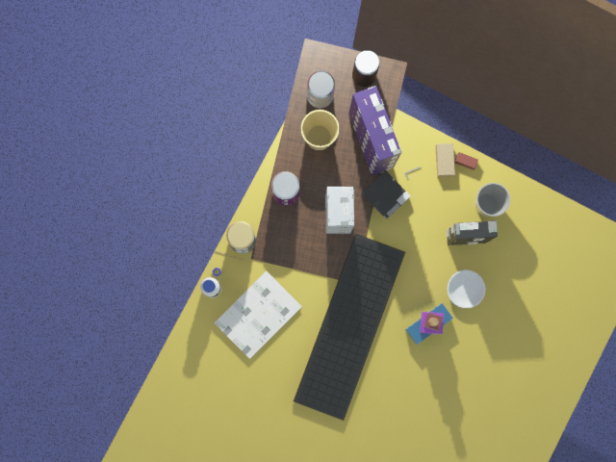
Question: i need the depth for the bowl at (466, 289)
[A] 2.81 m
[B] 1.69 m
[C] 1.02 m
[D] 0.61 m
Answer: A

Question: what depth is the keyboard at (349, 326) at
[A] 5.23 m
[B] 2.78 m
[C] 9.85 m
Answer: B

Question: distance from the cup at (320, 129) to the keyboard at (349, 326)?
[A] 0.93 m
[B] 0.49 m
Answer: B

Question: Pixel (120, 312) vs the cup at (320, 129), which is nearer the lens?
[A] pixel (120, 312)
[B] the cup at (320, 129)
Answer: B

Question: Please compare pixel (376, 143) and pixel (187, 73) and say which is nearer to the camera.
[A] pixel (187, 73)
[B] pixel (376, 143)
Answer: B

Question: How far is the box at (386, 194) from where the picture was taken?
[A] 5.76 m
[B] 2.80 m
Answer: B

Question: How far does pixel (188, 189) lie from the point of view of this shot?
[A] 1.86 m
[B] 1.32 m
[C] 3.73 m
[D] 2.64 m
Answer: C

